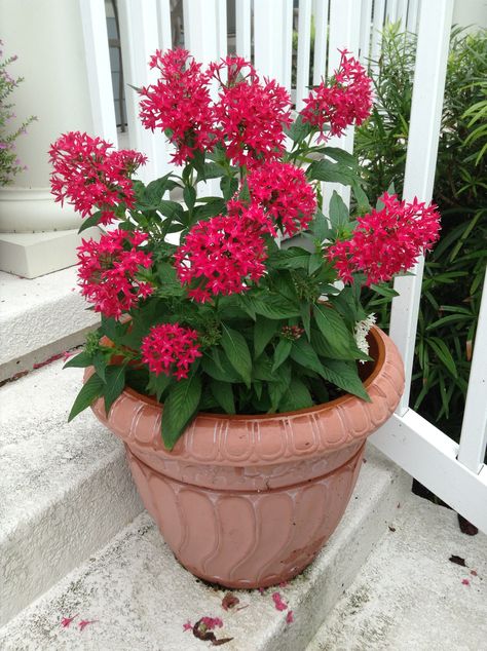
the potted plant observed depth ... 42 inches.
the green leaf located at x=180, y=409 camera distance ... 42 inches.
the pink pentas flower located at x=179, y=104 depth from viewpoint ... 39 inches.
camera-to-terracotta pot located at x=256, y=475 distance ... 44 inches.
